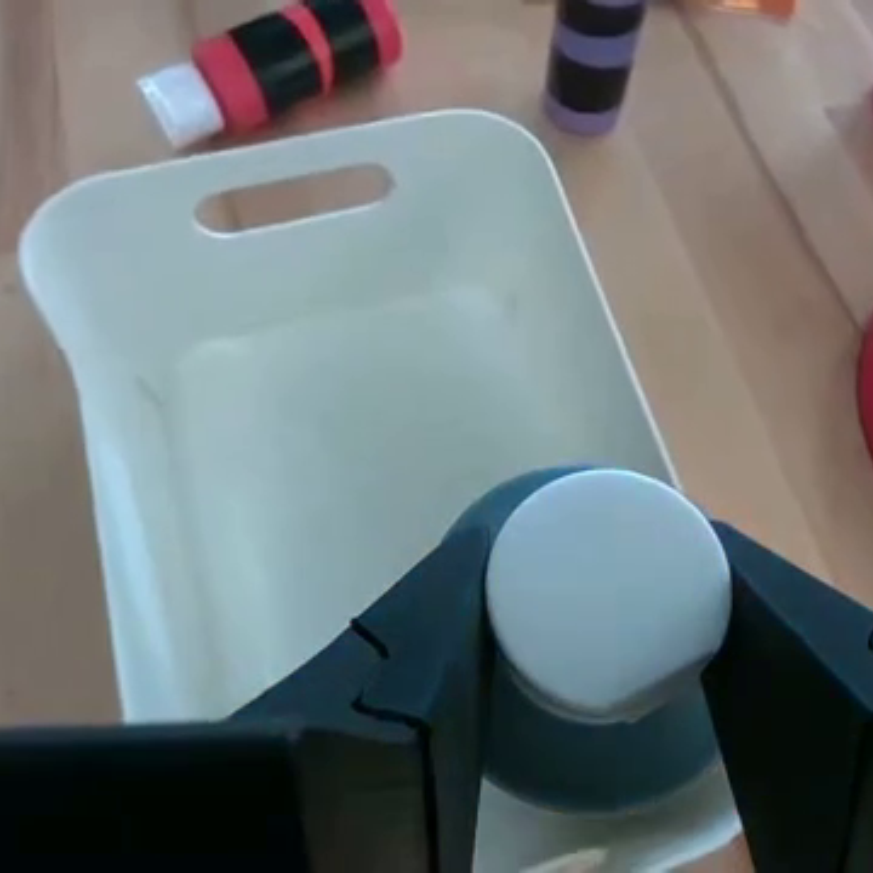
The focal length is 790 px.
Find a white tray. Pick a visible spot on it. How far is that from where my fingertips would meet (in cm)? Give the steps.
Where the fingertips would meet: at (610, 563), depth ≈ 10.9 cm
White tray: at (347, 362), depth ≈ 27.4 cm
Forward = object depth − fingertip depth = 27.4 − 10.9 = 16.5 cm
Right of the fingertips ≈ -7.5 cm
Down from the fingertips ≈ -4.1 cm
Total distance = √(forward² + right² + down²) = √(16.5² + (-7.5)² + (-4.1)²) = 18.6 cm
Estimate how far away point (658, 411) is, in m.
0.282
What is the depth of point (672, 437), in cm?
27.8
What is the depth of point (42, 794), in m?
0.035
